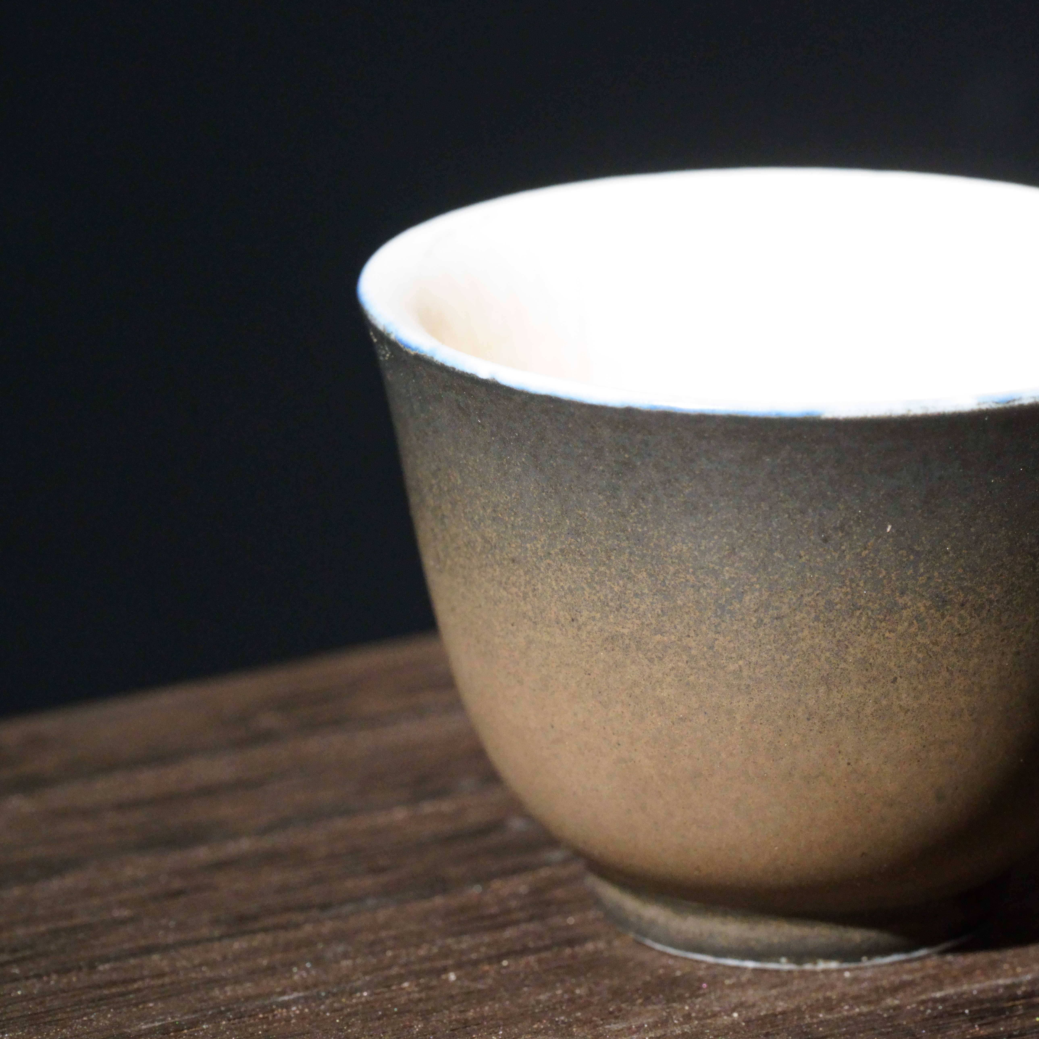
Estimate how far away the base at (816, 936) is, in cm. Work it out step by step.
Endpoints: (602, 907), (985, 920)
True size ≈ 3.1 cm
Size in pixels = √((985 - 602)² + (920 - 907)²) = 383 px
Focal length ≈ 6800 px
Depth = focal length × true size / size in pixels = 6800 × 3.1 / 383 = 55.0 cm
